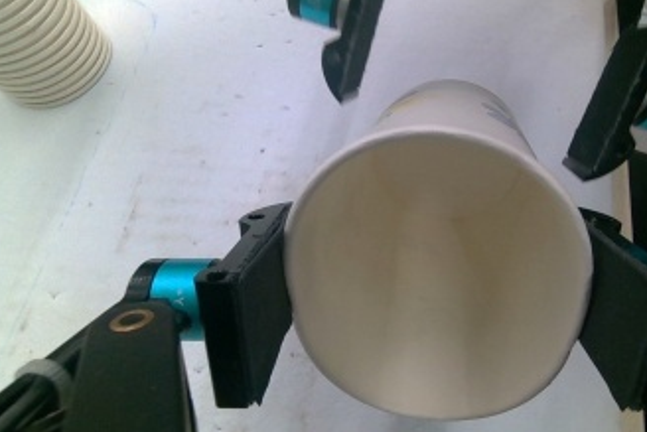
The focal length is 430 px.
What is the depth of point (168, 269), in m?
0.085
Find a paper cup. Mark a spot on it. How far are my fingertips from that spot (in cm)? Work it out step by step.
Where the fingertips would meet: pixel (423, 256), depth ≈ 11.4 cm
Paper cup: pixel (440, 259), depth ≈ 15.7 cm
Forward = object depth - fingertip depth = 15.7 - 11.4 = 4.3 cm
Right of the fingertips ≈ 1.0 cm
Down from the fingertips ≈ 0.4 cm
Distance = √(forward² + right² + down²) = √(4.3² + 1.0² + 0.4²) = 4.4 cm
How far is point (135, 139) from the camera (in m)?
0.260
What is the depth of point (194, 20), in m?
0.296
